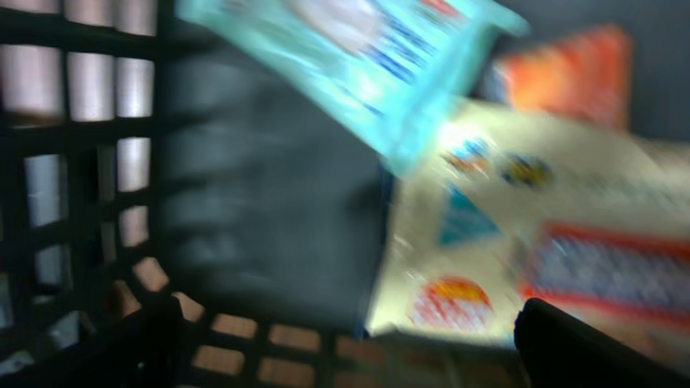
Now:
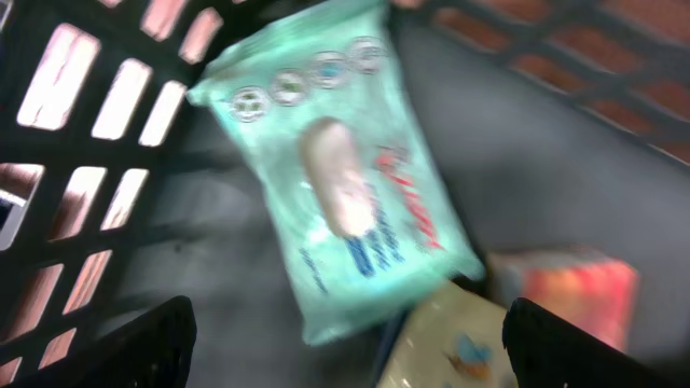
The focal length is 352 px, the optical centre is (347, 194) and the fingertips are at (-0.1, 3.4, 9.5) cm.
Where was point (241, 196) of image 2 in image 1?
[235, 70]
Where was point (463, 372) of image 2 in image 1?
[463, 170]
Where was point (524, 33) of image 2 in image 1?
out of view
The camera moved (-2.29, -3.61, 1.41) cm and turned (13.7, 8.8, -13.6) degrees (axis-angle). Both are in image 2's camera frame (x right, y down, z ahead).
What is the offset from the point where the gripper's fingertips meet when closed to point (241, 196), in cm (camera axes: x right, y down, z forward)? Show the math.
Match in image 1: (235, 70)
Lens distortion: small
With the camera's turn undone = (235, 70) rotated by (-13.7, -8.8, 13.6) degrees = (205, 126)
Shift in y = 126 - 196 = -70 px
Pixels from centre = 126 - 194 = -68 px
Depth = (focal length × move down - pixels from centre × move ahead) / shift = (352 × (-3.61) - (-68) × 1.41) / (-70) = (-1270.72 - (-95.88)) / (-70) = -1174.84 / (-70) = 16.8 cm
Right of the camera = (x - centre x) × depth / focal length = (241 - 347) × 16.8 / 352 = -5.1 cm
Down from the camera = (y - centre y) × depth / focal length = (196 - 194) × 16.8 / 352 = 0.1 cm
Offset = (right, down, depth) - fingertips = (-5.1, 0.1, 16.8) - (-0.1, 3.4, 9.5) = (-5.0, -3.3, 7.3) cm
Between the fingers? no
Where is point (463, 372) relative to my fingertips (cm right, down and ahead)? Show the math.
Match in image 1: (463, 170)
Lens distortion: small
With the camera's turn undone = (463, 170) rotated by (-13.7, -8.8, 13.6) degrees = (400, 275)
Shift in y = 275 - 372 = -97 px
Pixels from centre = 275 - 194 = 81 px
Depth = (focal length × move down - pixels from centre × move ahead) / shift = (352 × (-3.61) - 81 × 1.41) / (-97) = (-1270.72 - 114.21) / (-97) = -1384.93 / (-97) = 14.3 cm
Right of the camera = (x - centre x) × depth / focal length = (463 - 347) × 14.3 / 352 = 4.7 cm
Down from the camera = (y - centre y) × depth / focal length = (372 - 194) × 14.3 / 352 = 7.2 cm
Offset = (right, down, depth) - fingertips = (4.7, 7.2, 14.3) - (-0.1, 3.4, 9.5) = (4.8, 3.8, 4.8) cm
Between the fingers? no
